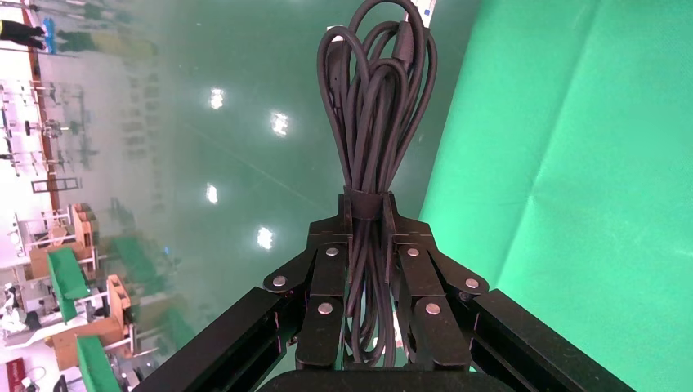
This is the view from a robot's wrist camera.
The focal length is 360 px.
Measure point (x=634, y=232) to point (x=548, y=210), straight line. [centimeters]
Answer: 7.0 cm
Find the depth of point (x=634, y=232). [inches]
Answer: 12.3 in
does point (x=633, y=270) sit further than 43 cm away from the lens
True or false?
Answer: False
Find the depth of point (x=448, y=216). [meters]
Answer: 0.430 m
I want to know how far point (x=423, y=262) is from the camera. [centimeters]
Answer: 11.5 cm
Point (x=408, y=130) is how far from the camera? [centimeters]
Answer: 15.7 cm
